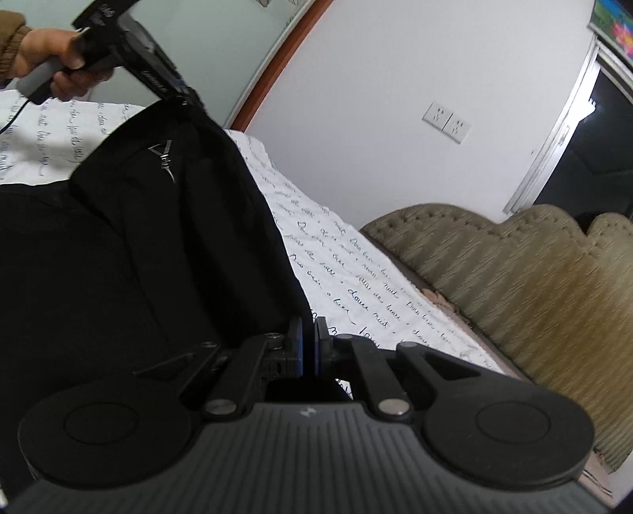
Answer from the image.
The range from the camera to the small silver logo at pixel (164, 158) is 9.5 inches.
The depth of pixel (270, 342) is 3.7 inches.
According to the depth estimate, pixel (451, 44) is 34.3 inches from the camera.
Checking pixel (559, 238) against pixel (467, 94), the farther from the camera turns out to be pixel (467, 94).
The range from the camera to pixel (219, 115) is 47.7 inches.
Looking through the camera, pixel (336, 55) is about 42.3 inches away.
